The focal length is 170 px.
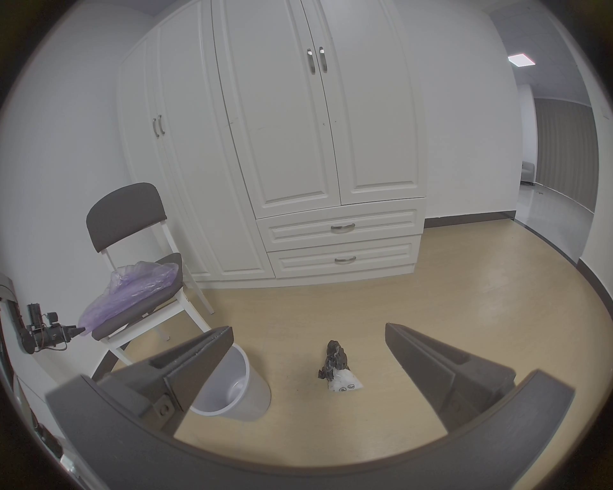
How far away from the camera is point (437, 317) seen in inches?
22.86

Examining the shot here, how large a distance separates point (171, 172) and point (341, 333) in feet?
3.721

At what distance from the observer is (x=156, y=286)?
1.207ft

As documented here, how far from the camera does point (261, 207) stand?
734 mm

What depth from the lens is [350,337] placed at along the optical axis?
2.035ft

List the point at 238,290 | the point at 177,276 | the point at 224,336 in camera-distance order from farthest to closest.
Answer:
the point at 238,290
the point at 177,276
the point at 224,336

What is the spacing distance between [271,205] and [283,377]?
710 mm

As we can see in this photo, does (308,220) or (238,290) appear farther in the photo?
(238,290)

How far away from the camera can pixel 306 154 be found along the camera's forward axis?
60.8cm

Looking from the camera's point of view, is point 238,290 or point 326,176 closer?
point 326,176

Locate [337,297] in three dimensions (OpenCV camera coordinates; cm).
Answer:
(16.2, 27.1, 83.2)

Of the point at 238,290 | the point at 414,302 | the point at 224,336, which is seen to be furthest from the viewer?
the point at 238,290

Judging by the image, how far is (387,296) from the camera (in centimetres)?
76.5

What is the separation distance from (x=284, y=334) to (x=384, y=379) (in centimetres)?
45.1

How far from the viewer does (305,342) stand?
0.640m

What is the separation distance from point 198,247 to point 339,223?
0.822m

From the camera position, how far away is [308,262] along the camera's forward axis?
0.867m

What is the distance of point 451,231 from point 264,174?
59.97 inches

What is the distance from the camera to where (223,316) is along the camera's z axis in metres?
0.839

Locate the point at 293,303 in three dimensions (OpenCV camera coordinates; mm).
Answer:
(-70, 309, 852)

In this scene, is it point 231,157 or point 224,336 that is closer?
point 224,336

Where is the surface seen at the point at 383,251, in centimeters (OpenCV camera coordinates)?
(39.1, 3.1, 79.0)

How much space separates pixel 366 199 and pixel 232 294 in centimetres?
95.6
